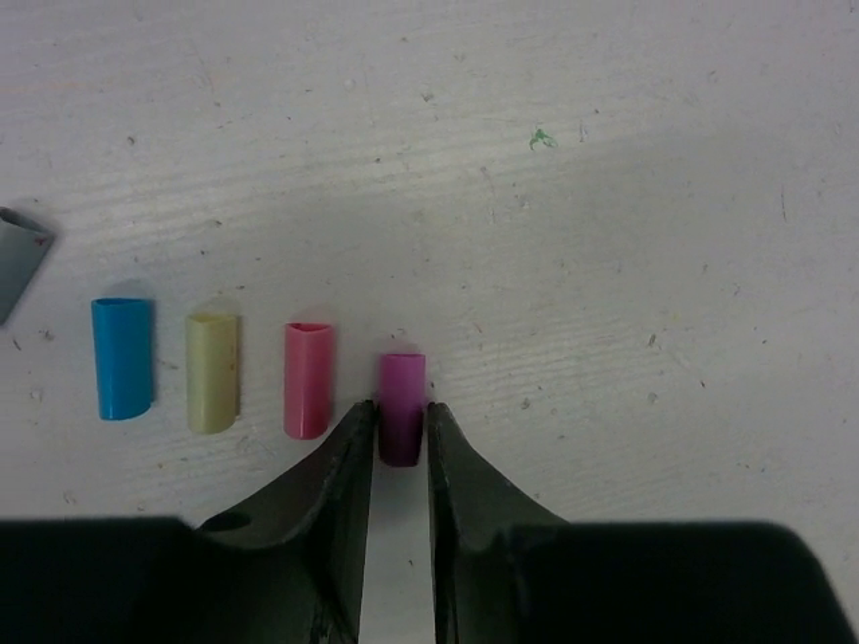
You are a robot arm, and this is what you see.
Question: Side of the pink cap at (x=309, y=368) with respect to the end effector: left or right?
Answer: Left

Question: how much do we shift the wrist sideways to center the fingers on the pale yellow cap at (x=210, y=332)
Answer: Left: 5.0 cm

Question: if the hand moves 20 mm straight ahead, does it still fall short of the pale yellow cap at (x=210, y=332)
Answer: No

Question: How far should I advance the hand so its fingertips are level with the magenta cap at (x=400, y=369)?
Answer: 0.6 cm

